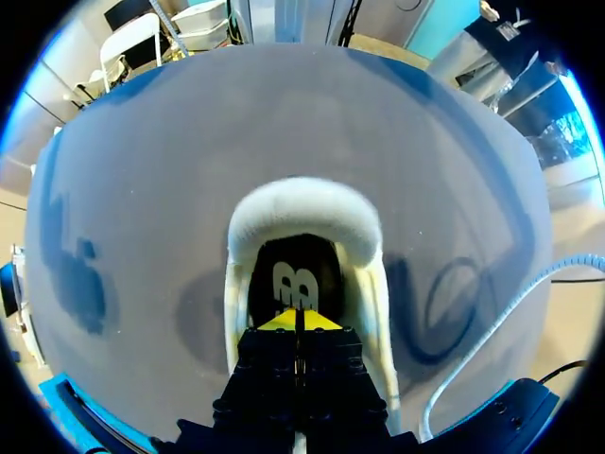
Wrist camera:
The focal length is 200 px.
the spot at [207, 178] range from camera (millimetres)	164
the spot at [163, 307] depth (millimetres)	149
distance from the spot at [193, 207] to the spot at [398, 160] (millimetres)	204
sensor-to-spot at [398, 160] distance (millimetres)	179
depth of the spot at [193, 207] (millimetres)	161
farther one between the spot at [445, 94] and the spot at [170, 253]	spot at [445, 94]
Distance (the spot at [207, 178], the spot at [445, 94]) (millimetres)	372
